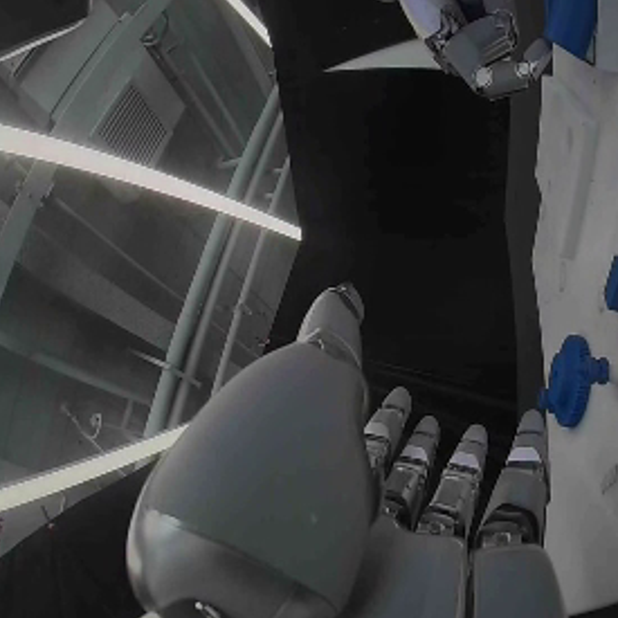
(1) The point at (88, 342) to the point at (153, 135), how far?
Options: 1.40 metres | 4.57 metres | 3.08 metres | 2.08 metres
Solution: 1.40 metres
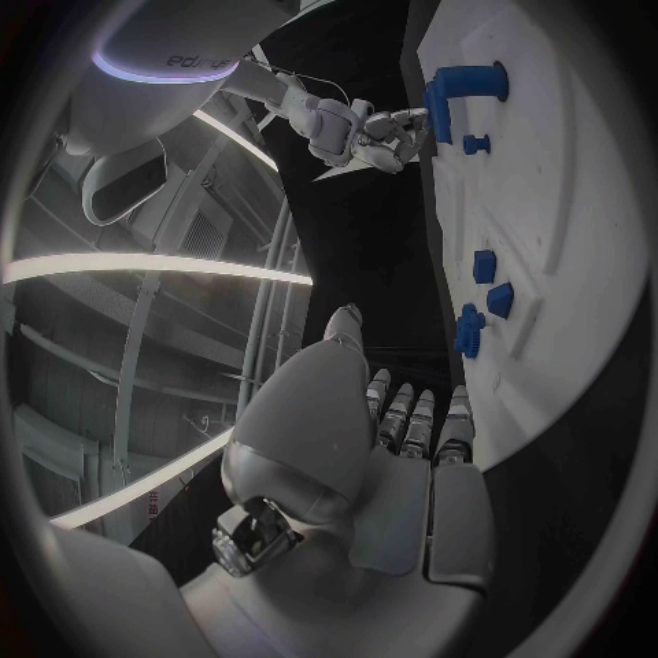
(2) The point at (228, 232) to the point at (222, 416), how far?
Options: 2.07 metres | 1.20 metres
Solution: 2.07 metres
